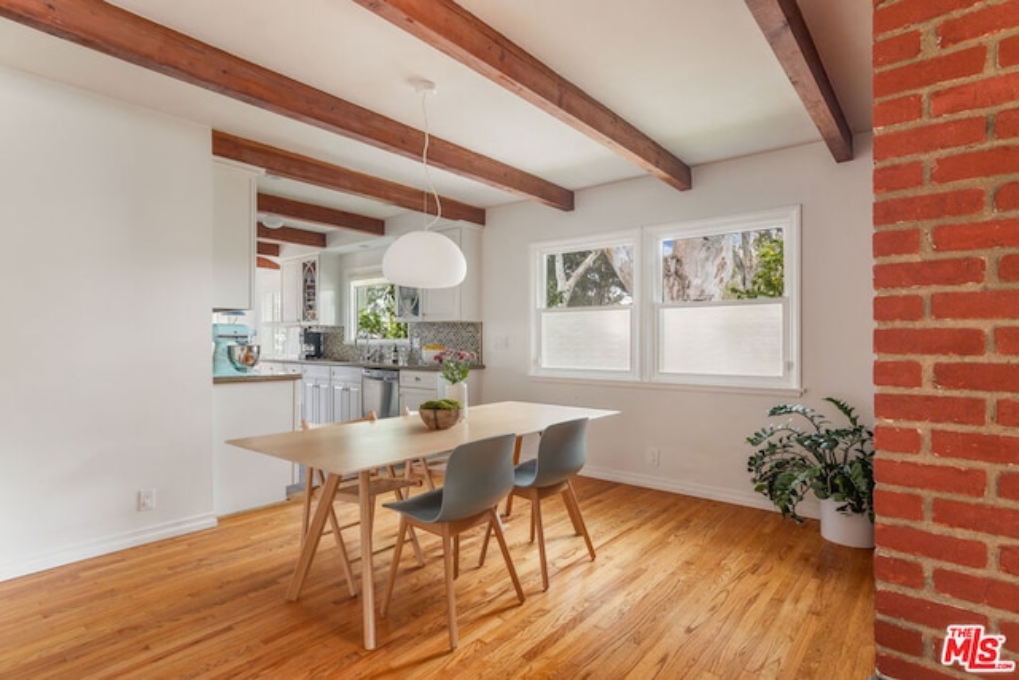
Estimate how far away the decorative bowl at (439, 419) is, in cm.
263.2
